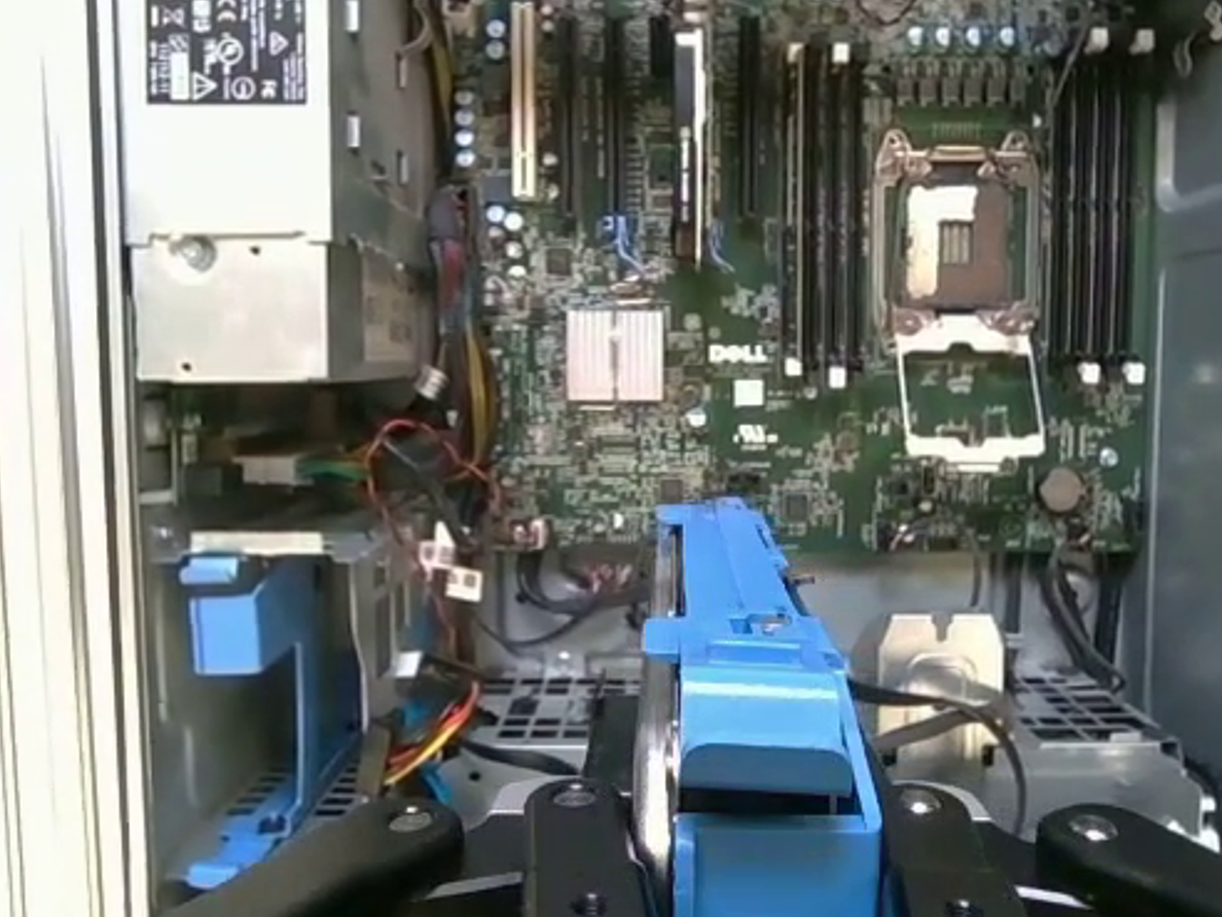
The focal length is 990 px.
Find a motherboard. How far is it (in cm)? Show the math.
Position in the image: (808, 175)
Edge pixels: (480, 212), (1148, 212)
Size in the image = 1148 - 480 = 668 px
Actual size ≈ 31.0 cm
Depth = focal length × actual size / size in the image = 990 × 31.0 / 668 = 45.9 cm
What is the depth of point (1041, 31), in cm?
44.8
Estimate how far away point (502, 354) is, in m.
0.460
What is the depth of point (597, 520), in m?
0.465
